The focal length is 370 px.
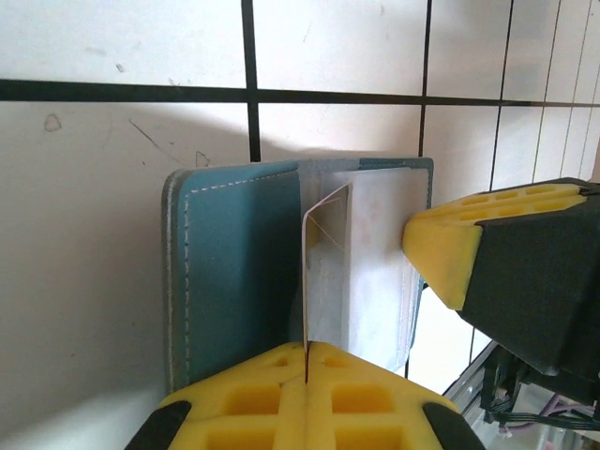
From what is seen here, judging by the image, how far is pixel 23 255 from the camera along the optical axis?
7.7cm

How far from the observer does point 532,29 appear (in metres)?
0.256

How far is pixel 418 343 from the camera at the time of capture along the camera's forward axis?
220mm

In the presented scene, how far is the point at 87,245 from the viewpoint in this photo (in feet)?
0.278

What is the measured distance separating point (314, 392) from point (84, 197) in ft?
0.212

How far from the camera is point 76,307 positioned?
8.5 cm

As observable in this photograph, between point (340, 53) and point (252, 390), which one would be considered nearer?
point (252, 390)

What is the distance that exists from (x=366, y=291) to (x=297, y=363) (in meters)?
0.071

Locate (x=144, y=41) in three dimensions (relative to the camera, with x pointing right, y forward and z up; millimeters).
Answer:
(-36, 85, 43)

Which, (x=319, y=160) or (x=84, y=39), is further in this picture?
(x=319, y=160)

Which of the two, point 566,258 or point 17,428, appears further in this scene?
point 566,258

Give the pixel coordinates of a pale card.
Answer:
(322, 225)

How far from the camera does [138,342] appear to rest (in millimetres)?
97

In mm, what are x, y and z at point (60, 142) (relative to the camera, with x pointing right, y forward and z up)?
(-50, 77, 18)

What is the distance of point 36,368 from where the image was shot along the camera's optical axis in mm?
82

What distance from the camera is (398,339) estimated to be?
16.4 centimetres

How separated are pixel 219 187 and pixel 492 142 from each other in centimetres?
22.5

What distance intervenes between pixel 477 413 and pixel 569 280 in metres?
0.289
